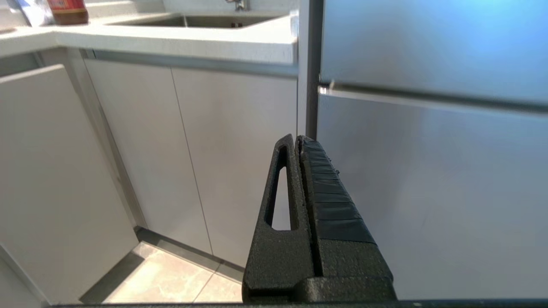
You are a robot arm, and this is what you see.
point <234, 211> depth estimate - 0.81 m
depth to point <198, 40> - 0.55 m
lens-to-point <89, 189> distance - 0.83 m
